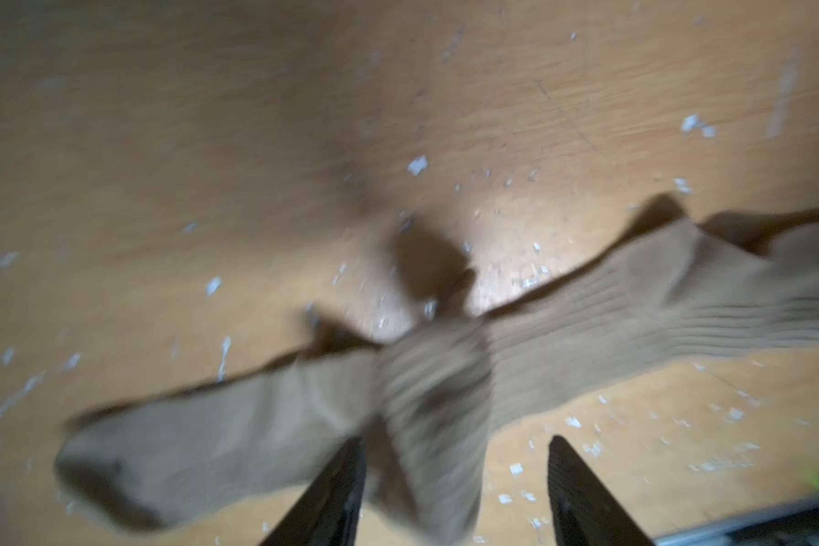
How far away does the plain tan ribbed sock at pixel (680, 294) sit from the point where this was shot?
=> 16.9cm.
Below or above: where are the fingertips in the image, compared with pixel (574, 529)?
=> Above.
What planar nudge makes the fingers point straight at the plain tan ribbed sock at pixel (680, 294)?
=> Right 13.0cm, up 0.3cm.
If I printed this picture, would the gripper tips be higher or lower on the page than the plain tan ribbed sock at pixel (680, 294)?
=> Lower.
